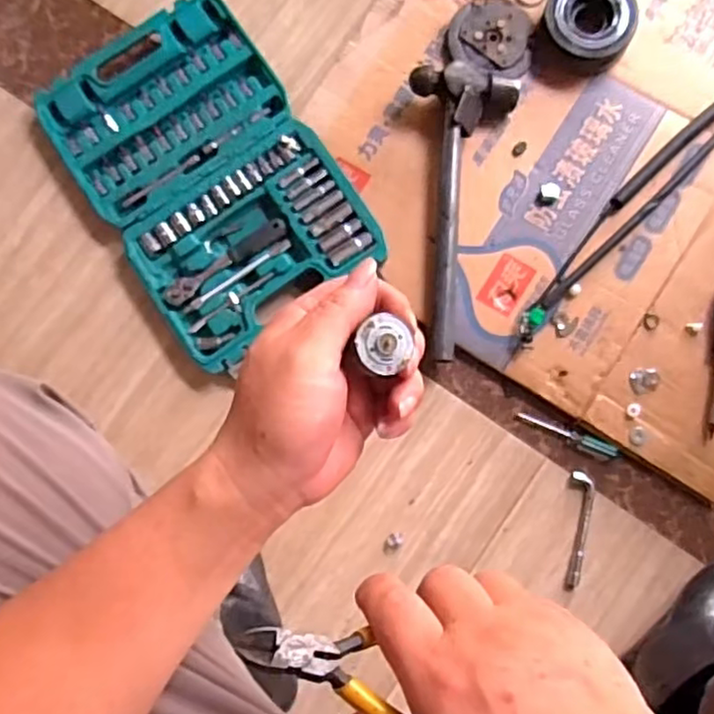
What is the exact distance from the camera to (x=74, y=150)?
0.81 m

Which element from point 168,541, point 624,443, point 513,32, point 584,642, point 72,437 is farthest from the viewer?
point 513,32

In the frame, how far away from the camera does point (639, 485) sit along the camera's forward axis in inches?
27.38

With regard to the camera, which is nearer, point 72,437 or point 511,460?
point 72,437

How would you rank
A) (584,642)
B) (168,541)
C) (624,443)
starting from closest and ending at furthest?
1. (584,642)
2. (168,541)
3. (624,443)

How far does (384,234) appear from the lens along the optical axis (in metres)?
0.74

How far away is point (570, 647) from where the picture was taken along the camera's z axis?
0.24m

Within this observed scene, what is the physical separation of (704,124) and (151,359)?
0.68 metres

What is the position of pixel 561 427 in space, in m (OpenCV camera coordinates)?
(0.226, 0.078, 0.712)

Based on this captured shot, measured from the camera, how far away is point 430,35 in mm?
804

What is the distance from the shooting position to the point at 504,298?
73.9cm

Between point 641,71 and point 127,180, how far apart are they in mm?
604

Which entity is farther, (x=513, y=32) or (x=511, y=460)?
(x=513, y=32)

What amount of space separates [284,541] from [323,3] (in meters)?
0.64

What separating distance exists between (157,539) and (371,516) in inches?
17.48

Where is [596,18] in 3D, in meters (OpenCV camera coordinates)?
(0.278, -0.387, 0.777)

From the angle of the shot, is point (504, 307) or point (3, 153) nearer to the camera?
point (504, 307)

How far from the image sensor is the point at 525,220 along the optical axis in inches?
29.82

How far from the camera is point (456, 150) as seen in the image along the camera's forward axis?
747 mm

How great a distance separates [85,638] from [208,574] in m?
0.06

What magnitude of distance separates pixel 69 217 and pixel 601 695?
778 millimetres

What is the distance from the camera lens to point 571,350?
0.72m

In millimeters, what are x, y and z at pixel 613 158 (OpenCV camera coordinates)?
(293, -225, 755)
